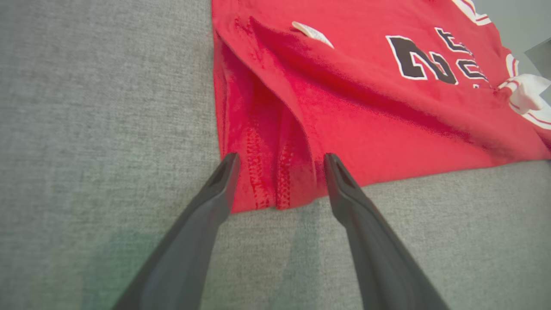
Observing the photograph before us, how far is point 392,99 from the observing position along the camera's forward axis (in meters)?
0.14

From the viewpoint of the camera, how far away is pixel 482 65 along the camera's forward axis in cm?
23.4

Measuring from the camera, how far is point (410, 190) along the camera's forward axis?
0.435ft

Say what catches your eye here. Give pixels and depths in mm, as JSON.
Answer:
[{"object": "garment", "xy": [344, 108], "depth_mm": 132}]

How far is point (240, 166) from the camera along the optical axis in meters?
0.10

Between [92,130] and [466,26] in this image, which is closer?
[92,130]

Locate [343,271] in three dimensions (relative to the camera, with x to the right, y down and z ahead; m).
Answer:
(0.035, 0.062, 0.106)

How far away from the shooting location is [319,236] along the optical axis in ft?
0.35

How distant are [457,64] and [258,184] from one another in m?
0.24

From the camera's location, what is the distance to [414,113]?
0.475ft

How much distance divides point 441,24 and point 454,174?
0.18m

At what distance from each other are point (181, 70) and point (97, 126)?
4.4cm

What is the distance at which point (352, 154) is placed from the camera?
12.4cm

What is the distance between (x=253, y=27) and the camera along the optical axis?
11.4 cm

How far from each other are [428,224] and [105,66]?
199 millimetres

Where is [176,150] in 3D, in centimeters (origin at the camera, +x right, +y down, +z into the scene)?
(-4.4, 0.1, 9.2)

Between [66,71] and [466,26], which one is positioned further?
[466,26]

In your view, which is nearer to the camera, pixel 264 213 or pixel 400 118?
pixel 264 213
